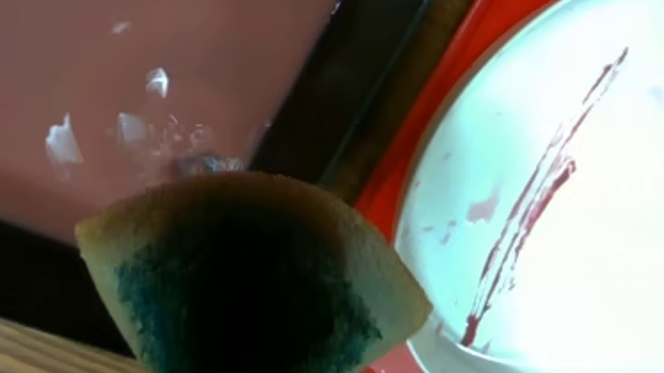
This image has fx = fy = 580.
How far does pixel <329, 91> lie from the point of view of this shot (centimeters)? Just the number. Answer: 19.3
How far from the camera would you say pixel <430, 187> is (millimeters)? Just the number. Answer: 220
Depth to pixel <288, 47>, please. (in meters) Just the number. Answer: 0.182
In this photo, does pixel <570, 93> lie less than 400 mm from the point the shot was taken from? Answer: yes
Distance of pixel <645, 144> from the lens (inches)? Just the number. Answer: 9.4
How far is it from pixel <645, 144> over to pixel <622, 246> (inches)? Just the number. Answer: 1.8
